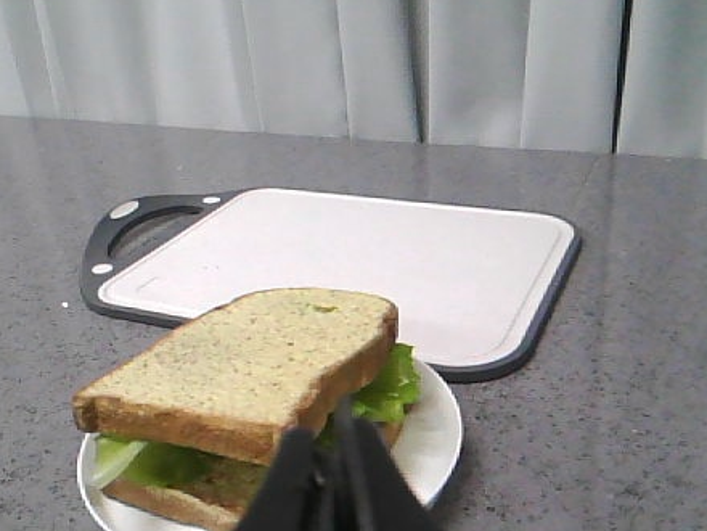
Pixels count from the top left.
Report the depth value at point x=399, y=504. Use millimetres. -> 89 mm
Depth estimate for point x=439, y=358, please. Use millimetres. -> 455 mm
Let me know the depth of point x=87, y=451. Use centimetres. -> 37.3 cm
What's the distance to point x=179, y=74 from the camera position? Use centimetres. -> 95.3 cm
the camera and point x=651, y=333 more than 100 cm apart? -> no
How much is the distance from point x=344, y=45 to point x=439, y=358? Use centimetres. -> 48.2 cm
